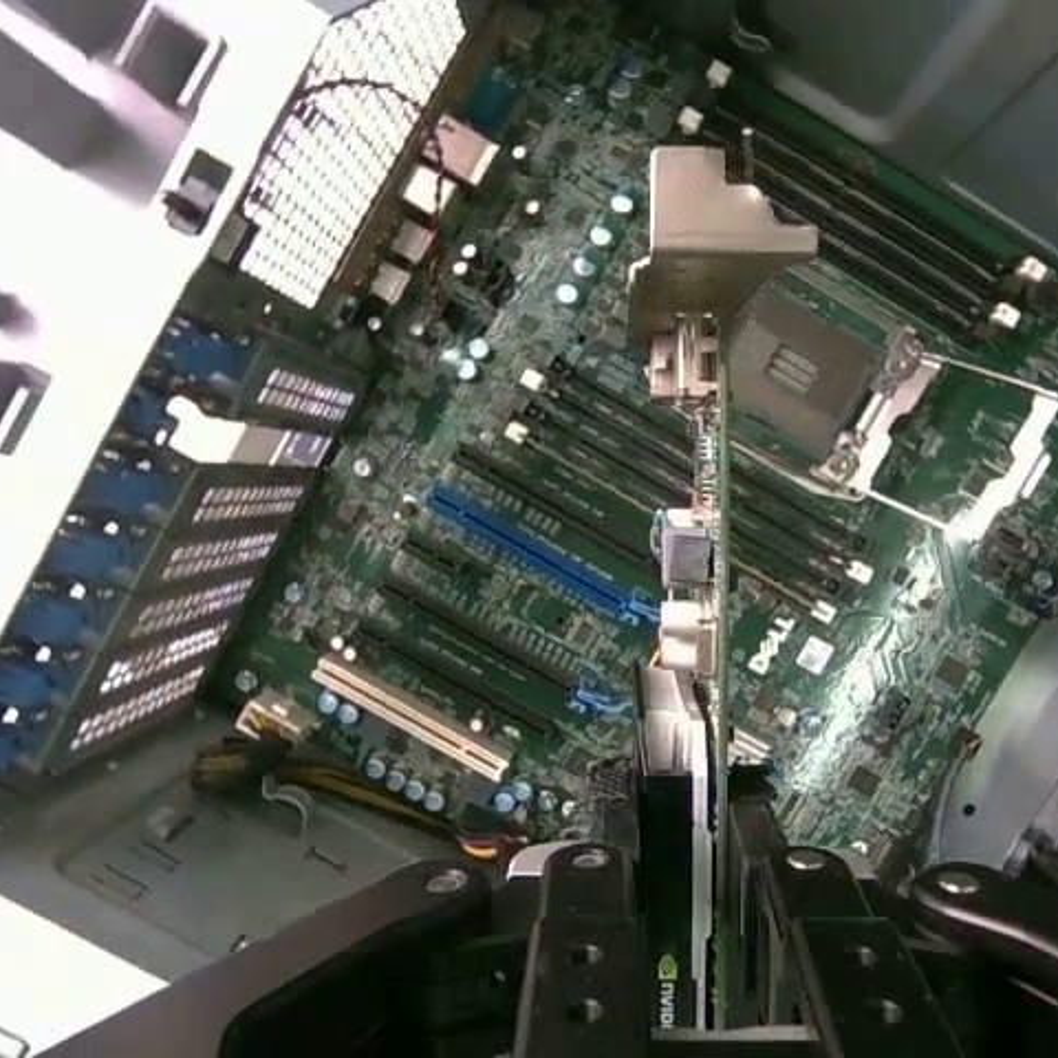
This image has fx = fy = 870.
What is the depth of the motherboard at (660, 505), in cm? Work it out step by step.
Real span ~ 30.9 cm
Edges: (480, 816), (867, 151)
Span in pixels = sqrt((867 - 480)**2 + (816 - 151)**2) = 769 px
Depth = focal length * real span / span in pixels = 870 * 30.9 / 769 = 35.0 cm
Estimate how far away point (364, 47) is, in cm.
24.2
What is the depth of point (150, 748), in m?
0.304
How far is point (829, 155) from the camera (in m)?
0.342
